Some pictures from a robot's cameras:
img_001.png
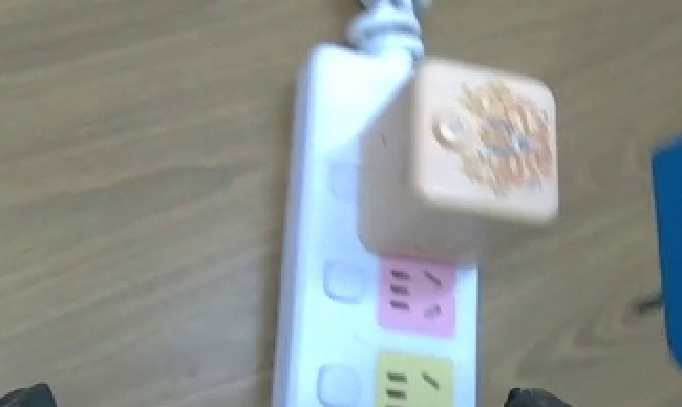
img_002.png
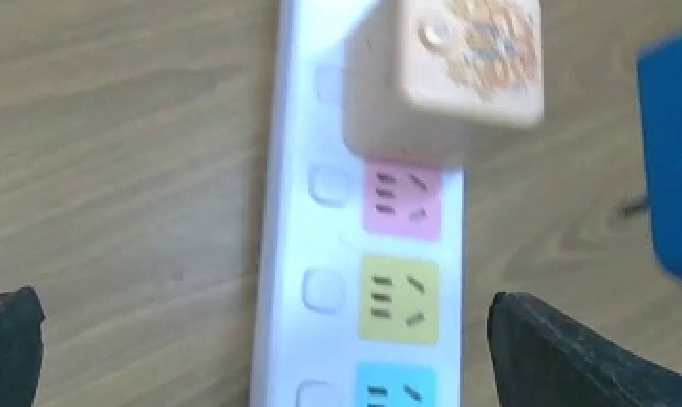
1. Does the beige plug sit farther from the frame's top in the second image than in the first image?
no
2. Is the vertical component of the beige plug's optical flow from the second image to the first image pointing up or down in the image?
down
